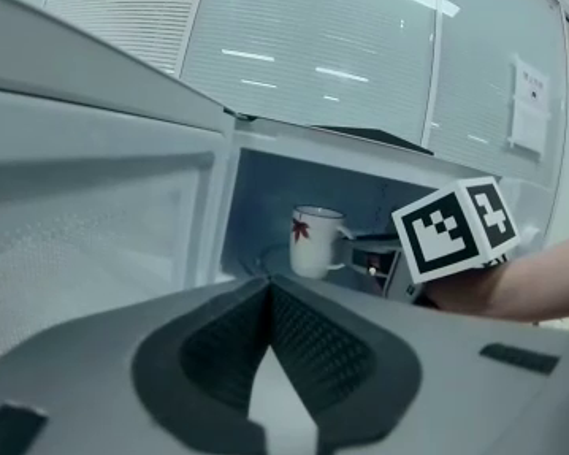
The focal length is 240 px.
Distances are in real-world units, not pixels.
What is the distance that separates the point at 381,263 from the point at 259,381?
170mm

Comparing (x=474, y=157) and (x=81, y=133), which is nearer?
(x=81, y=133)

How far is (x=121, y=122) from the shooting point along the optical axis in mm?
71

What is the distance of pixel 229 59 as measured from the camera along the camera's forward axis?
768 millimetres

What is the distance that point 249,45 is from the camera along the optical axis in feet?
2.459

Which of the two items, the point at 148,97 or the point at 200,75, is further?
the point at 200,75

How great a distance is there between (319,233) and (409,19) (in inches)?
42.12

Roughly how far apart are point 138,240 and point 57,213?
63 millimetres

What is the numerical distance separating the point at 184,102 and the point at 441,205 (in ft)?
0.655

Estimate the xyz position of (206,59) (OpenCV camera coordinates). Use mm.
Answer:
(-312, -662, 765)

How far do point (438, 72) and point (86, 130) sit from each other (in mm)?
1200

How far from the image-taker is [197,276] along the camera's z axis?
22.0 cm

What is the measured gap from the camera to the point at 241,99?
82.4 cm

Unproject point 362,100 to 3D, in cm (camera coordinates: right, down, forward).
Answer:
(31.9, -48.6, 83.2)

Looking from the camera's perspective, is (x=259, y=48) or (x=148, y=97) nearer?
(x=148, y=97)

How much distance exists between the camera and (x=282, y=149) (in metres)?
0.226

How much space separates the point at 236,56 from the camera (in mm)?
764

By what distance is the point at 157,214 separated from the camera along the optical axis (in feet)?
0.458

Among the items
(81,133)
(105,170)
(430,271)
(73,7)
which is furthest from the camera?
(73,7)

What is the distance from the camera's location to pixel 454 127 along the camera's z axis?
2.855 ft

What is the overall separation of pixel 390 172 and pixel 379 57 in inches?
33.75

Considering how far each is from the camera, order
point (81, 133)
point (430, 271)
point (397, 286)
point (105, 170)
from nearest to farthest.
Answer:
1. point (81, 133)
2. point (105, 170)
3. point (430, 271)
4. point (397, 286)

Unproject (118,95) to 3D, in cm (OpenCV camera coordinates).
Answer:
(-6.0, -4.4, 6.4)
